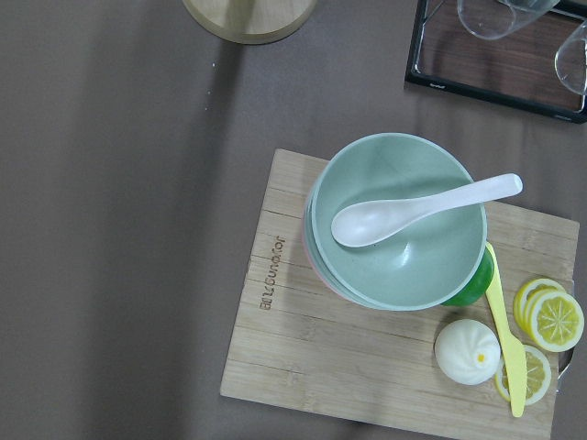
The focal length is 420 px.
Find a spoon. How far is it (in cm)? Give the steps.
Location: (400, 220)
Edge pixels: (331, 230), (519, 193)
Span in the image = sqrt((519 - 331)^2 + (230 - 193)^2) = 192 px
True span: about 14.7 cm
Distance = focal length * true span / span in the image = 420 * 14.7 / 192 = 32.2 cm
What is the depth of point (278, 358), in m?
0.40
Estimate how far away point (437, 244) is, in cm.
35.8
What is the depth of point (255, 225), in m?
0.42
